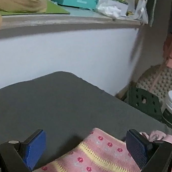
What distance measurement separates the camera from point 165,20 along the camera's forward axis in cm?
128.2

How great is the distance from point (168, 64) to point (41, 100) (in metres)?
0.945

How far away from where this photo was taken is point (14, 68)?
0.386 meters

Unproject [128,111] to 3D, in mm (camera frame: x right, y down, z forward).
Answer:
(96, 58, 423)

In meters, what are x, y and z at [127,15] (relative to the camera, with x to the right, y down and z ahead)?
(0.205, -0.346, 0.887)

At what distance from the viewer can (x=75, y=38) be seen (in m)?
0.550

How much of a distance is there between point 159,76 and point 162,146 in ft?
4.631

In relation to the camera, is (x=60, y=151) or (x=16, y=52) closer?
(x=60, y=151)

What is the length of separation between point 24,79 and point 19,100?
0.297 ft

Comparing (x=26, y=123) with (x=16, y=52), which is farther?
(x=16, y=52)

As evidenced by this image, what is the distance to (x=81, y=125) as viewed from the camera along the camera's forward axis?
0.341 m

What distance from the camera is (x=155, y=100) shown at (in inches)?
43.40

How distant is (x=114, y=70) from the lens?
1041 millimetres

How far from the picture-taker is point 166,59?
1137 millimetres

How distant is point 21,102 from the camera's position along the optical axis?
0.346 m

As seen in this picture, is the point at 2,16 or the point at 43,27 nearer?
the point at 2,16

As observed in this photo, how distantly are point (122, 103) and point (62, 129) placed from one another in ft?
0.602
